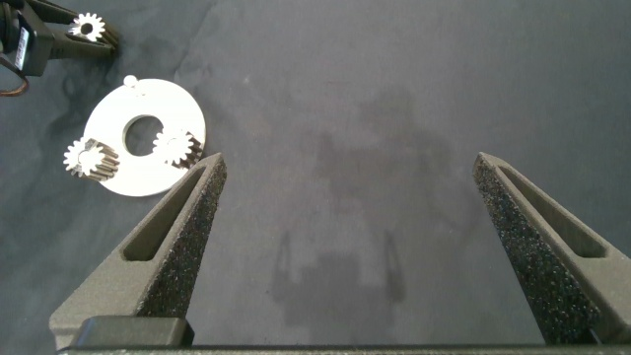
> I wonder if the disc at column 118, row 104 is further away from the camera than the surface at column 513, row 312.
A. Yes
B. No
A
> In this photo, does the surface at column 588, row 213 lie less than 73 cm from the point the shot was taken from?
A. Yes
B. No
A
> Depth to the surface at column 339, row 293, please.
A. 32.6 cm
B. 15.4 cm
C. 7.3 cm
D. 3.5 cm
A
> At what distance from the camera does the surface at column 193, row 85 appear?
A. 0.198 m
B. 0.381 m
B
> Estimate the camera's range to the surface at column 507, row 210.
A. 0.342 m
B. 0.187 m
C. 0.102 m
C
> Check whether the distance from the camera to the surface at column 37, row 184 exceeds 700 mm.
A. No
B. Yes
A
